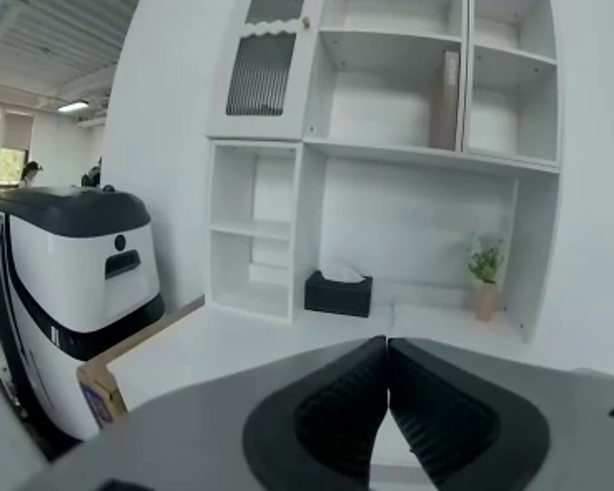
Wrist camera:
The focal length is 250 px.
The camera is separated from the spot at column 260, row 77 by 61 cm.
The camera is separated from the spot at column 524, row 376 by 5 cm.
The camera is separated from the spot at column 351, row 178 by 83 cm.
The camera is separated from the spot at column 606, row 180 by 49 cm.
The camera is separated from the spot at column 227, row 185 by 79 cm.
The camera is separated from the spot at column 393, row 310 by 79 cm.
